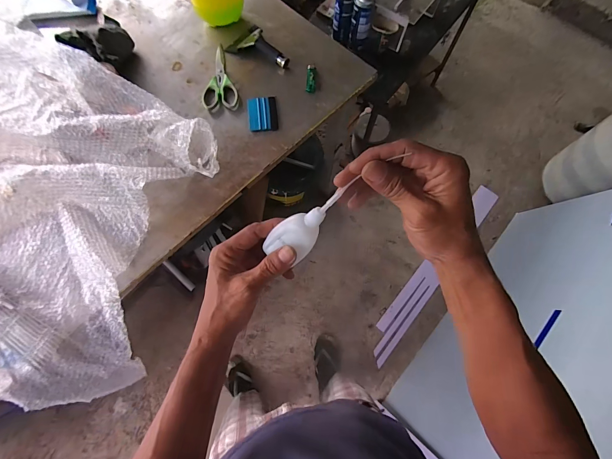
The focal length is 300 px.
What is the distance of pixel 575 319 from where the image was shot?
2.990 ft

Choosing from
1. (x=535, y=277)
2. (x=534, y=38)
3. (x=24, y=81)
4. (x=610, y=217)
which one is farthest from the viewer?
(x=534, y=38)

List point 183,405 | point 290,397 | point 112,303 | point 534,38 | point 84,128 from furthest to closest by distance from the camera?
point 534,38 → point 290,397 → point 84,128 → point 112,303 → point 183,405

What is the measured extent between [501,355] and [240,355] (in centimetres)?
119.6

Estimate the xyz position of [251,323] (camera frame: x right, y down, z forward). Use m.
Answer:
(-0.240, 0.415, 1.344)

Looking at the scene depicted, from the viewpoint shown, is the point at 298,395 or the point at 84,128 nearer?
the point at 84,128

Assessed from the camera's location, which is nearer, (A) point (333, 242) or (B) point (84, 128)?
(B) point (84, 128)

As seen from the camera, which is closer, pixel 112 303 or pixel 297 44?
pixel 112 303

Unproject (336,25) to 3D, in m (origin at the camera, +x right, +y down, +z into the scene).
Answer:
(0.103, -0.682, 1.021)

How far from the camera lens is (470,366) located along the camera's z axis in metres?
0.318

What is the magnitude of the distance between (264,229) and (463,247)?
0.194 metres

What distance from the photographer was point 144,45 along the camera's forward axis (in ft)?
2.760

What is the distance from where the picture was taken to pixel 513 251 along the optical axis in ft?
4.316

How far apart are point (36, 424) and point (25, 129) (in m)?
1.287

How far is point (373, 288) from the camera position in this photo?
1.388 metres

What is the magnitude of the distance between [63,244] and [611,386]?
124.3cm

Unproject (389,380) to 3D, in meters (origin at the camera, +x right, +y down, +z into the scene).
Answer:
(0.347, 0.630, 1.272)

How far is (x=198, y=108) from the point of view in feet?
2.548

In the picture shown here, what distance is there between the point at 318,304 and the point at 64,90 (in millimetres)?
1145

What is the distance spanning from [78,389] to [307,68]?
918mm

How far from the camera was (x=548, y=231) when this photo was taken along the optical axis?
1.221 meters

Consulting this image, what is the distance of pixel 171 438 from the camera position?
11.86 inches

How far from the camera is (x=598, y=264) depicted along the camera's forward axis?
0.962 metres
